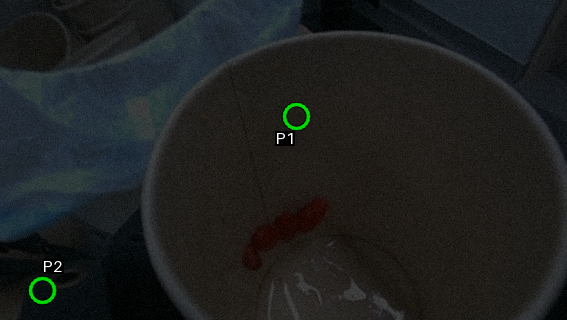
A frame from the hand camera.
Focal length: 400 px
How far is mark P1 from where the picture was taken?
Approximately 11.1 cm.

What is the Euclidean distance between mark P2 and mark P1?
I'd say 7.1 cm.

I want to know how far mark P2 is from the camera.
About 6.3 cm from the camera.

